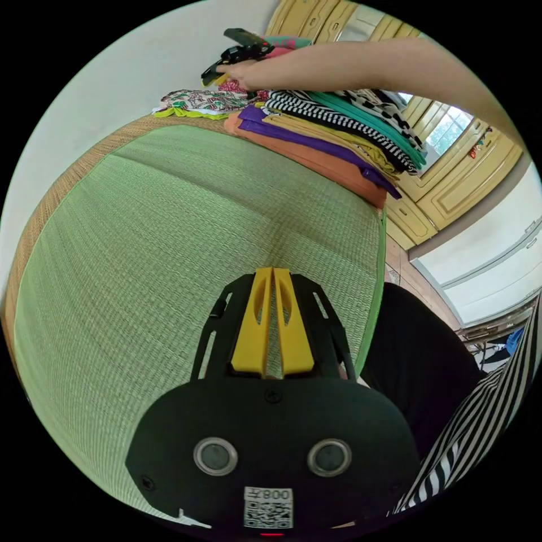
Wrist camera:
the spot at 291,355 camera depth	6.6 centimeters
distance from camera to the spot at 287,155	27.9 centimeters
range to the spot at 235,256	16.4 centimeters
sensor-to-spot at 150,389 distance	9.5 centimeters
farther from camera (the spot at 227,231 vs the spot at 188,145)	The spot at 188,145
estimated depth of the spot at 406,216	93.1 centimeters
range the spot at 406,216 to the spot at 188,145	141.2 centimeters
